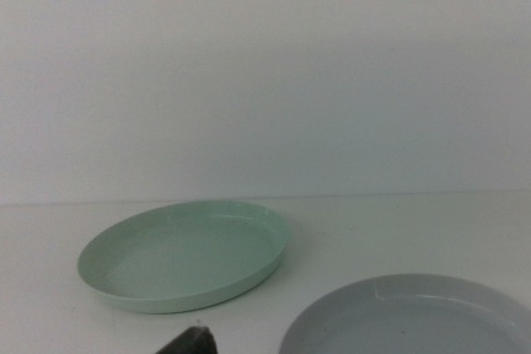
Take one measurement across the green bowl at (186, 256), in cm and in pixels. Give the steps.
Physical size ~ 18.5 cm
Opposite edges: (81, 278), (289, 236)
Size in the image = sqrt((289 - 81)**2 + (278 - 236)**2) = 212 px
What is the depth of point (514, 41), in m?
0.58
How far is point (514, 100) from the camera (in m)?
0.61
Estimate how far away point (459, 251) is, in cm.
52.6
